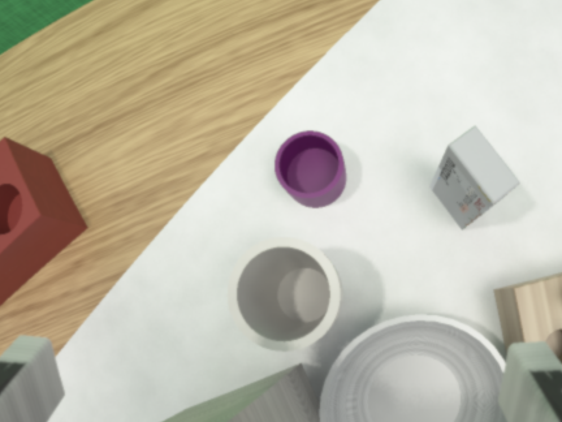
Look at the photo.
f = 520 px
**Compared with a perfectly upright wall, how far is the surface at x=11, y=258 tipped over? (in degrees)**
0°

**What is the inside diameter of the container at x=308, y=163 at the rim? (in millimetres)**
32 millimeters

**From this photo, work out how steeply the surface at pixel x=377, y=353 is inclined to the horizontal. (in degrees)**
47°

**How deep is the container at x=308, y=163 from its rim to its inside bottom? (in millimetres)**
25 millimeters

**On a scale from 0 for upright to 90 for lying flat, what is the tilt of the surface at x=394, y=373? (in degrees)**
90°

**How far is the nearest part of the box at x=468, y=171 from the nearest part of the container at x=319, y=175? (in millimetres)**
48 millimeters

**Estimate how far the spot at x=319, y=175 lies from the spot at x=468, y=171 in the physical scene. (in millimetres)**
108 millimeters

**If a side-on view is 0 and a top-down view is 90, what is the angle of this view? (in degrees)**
76°

